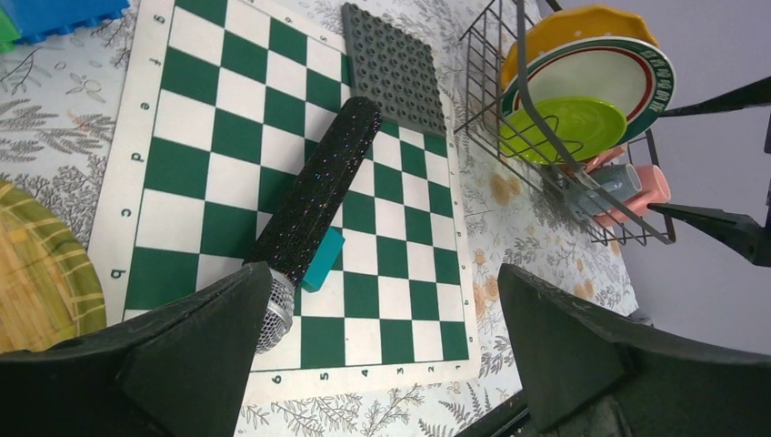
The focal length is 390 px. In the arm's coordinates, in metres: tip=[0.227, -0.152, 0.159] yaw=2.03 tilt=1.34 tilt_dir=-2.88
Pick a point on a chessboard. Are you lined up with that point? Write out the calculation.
Chessboard: pixel (236, 91)
Spot straight below the gripper: (238, 318)
Offset right in the picture ≈ -0.028 m
Offset up in the picture ≈ 0.170 m
Picture right, in the arm's axes = (cos(yaw), sin(yaw)) = (cos(2.03), sin(2.03)) = (-0.443, 0.896)
Picture up, in the arm's axes = (-sin(yaw), cos(yaw)) = (-0.896, -0.443)
Move = offset right * picture right + offset up * picture up = -0.028 * (-0.443, 0.896) + 0.170 * (-0.896, -0.443) = (-0.140, -0.100) m
New position = tip + move = (0.227, -0.152) + (-0.140, -0.100) = (0.087, -0.252) m
Distance to move = sqrt((-0.140)^2 + (-0.100)^2) = 0.172 m
Lined up (within 0.02 m)? 0.172 >= 0.02, so no
